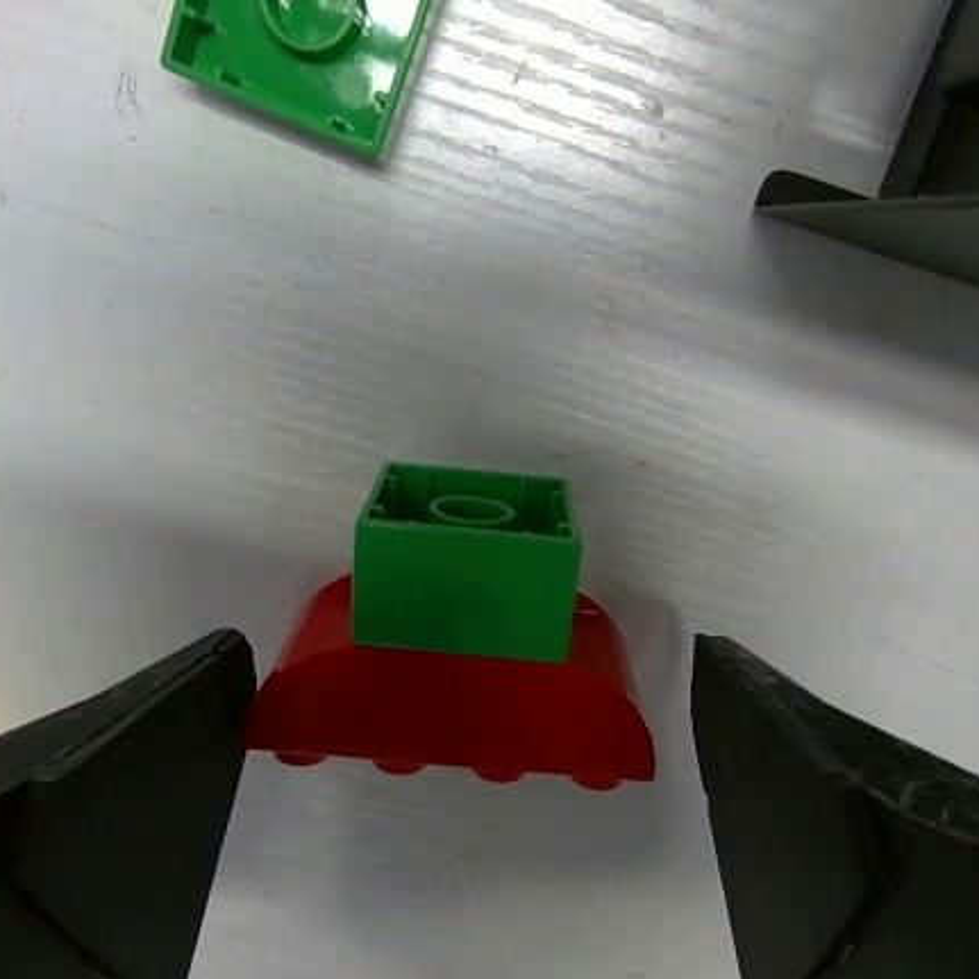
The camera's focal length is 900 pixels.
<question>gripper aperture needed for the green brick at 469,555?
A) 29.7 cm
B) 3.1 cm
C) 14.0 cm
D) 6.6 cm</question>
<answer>B</answer>
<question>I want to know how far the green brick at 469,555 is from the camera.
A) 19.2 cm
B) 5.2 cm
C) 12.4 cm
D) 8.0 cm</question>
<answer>C</answer>
